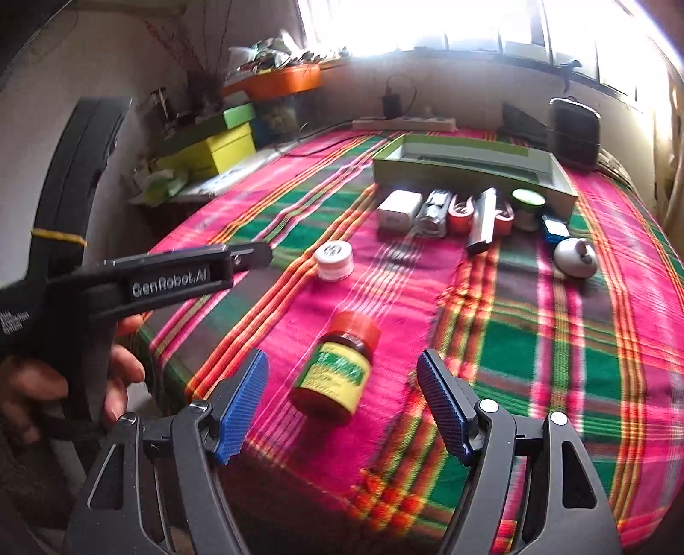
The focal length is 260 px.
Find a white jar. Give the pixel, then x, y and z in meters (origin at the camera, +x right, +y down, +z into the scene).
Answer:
(334, 260), at (-0.004, -0.019, 0.186)

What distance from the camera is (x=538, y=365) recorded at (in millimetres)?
116

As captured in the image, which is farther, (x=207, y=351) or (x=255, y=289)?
(x=255, y=289)

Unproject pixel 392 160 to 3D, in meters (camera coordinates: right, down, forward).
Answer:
(0.058, -0.141, 0.266)

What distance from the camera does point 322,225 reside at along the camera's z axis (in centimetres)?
26.0

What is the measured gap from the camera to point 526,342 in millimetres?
129

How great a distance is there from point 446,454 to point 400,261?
0.461ft

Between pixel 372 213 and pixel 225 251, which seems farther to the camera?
pixel 372 213

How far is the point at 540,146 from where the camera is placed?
0.395 m

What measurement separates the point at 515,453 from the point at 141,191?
1158 mm

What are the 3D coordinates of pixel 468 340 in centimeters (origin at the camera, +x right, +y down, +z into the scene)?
(7.6, 3.2, 14.1)

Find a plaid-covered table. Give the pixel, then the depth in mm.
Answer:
(556, 342), 122 mm

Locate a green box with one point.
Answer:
(470, 165)

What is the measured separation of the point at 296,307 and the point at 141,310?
0.118 m

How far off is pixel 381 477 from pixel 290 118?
2.486ft

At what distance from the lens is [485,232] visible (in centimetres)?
18.1

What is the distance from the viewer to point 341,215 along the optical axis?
266 millimetres

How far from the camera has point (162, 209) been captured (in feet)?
2.896

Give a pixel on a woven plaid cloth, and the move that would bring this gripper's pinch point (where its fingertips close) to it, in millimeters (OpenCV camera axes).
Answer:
(535, 342), offset (119, -2, -2)

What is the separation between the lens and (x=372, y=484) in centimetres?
9.5

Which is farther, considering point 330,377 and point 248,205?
point 248,205

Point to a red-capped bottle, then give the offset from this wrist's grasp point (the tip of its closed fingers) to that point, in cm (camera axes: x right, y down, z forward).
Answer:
(338, 367), offset (-0.2, -0.1, -1.9)
